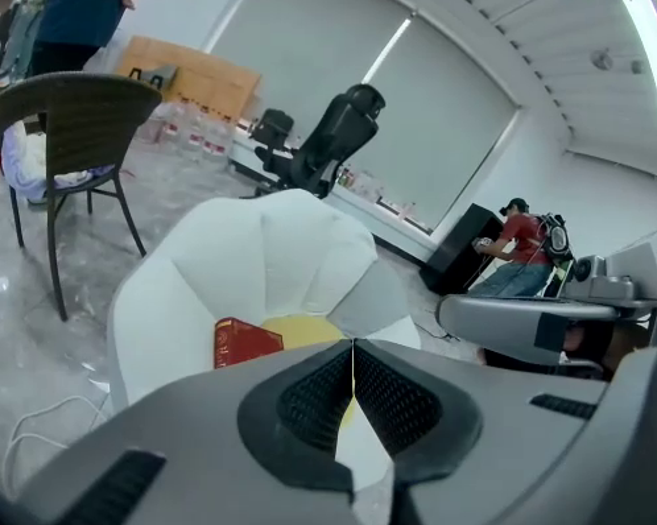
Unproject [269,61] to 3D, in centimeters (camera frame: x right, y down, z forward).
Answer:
(-68.7, -205.1, 144.5)

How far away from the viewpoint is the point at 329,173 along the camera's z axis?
1.27 m

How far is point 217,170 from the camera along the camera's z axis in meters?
1.69

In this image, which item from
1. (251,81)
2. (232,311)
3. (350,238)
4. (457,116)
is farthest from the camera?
(457,116)

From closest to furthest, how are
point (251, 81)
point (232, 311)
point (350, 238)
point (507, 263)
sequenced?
1. point (232, 311)
2. point (350, 238)
3. point (507, 263)
4. point (251, 81)

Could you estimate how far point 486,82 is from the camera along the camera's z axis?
1.32m

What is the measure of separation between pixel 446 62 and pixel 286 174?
2.22 metres

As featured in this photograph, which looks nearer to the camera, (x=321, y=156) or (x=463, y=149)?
(x=321, y=156)

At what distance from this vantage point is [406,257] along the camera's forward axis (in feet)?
7.88

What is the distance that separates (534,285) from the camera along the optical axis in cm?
91.4

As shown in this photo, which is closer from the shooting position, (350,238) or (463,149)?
(350,238)

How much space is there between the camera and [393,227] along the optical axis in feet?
7.28

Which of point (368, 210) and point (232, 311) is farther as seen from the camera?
point (368, 210)

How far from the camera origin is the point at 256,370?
0.08m

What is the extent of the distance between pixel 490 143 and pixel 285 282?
281.8 cm

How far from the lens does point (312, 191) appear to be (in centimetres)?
128.4

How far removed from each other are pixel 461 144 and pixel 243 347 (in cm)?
269.1

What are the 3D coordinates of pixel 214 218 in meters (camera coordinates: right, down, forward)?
(-0.256, -0.093, 0.411)

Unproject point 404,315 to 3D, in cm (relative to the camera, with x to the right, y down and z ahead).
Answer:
(29.7, 21.9, 75.1)

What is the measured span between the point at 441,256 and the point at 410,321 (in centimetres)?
156.7

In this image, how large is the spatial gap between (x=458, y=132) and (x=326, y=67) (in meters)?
1.65

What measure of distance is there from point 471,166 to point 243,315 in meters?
2.75

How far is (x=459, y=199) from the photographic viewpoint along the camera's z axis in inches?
82.93
